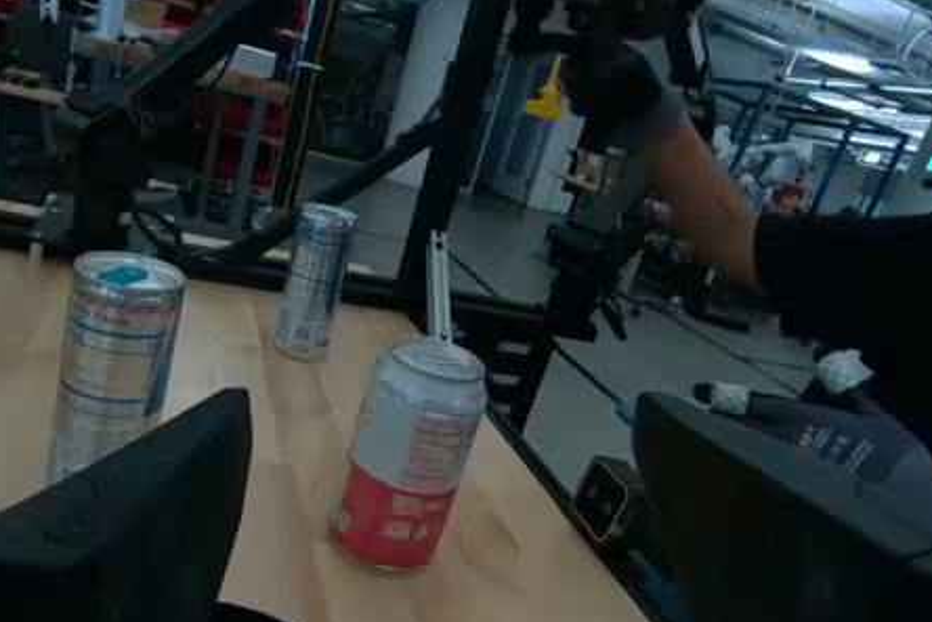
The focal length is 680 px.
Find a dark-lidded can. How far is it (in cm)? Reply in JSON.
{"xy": [324, 234], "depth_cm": 59.9}
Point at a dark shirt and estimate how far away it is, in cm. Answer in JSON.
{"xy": [922, 291], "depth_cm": 52.9}
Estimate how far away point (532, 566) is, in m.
0.42
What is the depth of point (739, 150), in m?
4.51
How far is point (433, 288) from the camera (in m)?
0.79
